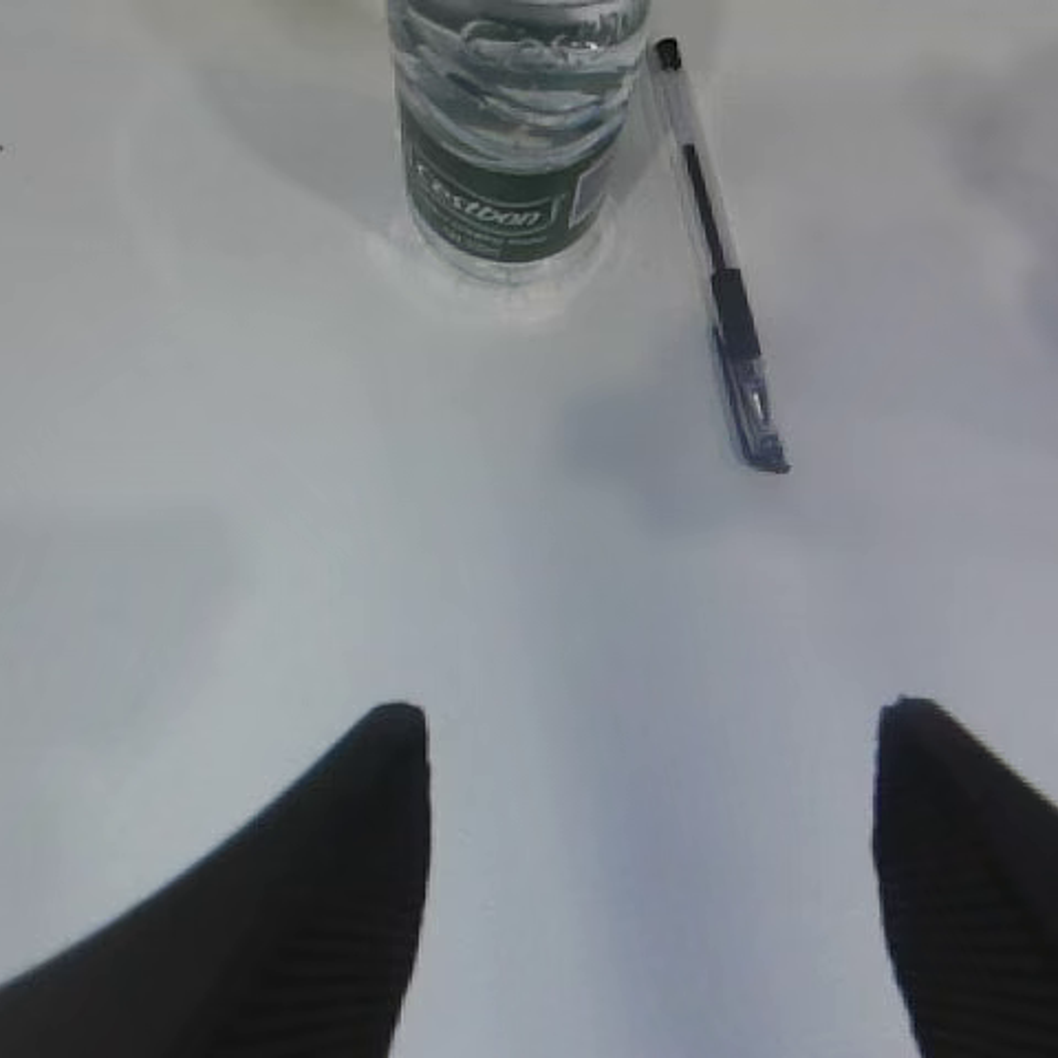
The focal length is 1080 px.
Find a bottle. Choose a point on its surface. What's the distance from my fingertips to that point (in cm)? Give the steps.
Where the fingertips would meet: at (655, 779), depth ≈ 12.0 cm
Bottle: at (510, 87), depth ≈ 24.0 cm
Ahead = object depth − fingertip depth = 24.0 − 12.0 = 12.0 cm
Right of the fingertips ≈ -3.0 cm
Down from the fingertips ≈ -12.2 cm
Distance = √(ahead² + right² + down²) = √(12.0² + (-3.0)² + (-12.2)²) = 17.4 cm
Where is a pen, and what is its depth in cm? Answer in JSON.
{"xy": [735, 331], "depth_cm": 34.5}
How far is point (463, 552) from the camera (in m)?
0.323
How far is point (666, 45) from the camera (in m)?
0.366
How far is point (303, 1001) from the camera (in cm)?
8.0
